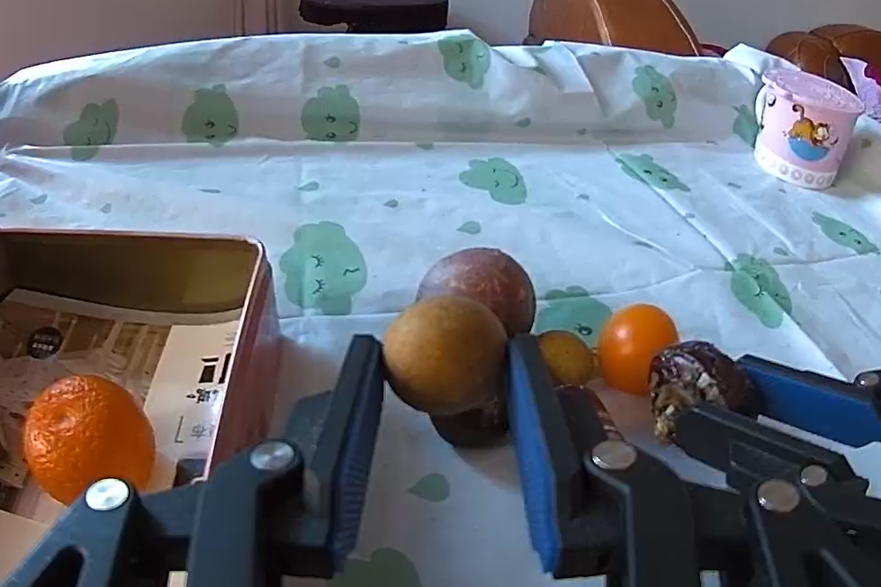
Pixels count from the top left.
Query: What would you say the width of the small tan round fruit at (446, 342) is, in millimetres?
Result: 25mm or so.
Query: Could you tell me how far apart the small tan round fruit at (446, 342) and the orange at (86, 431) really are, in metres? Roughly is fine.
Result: Approximately 0.12m.
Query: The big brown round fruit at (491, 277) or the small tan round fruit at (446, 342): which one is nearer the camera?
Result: Pretty sure it's the small tan round fruit.
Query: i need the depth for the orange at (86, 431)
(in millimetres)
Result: About 129mm.
